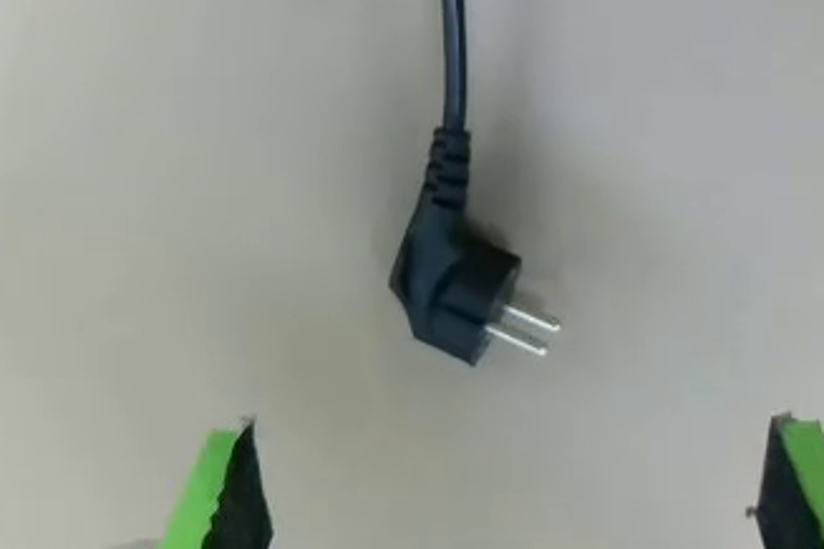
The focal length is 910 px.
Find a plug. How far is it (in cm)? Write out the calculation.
Position in the image: (452, 278)
Endpoints: (391, 288), (489, 242)
Size in pixels = √((489 − 391)² + (288 − 242)²) = 108 px
Physical size ≈ 3.2 cm
Distance = focal length × physical size / size in pixels = 910 × 3.2 / 108 = 27.0 cm
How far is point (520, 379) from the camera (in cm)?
29.7
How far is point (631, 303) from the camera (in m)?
0.294
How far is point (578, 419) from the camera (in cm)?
29.9
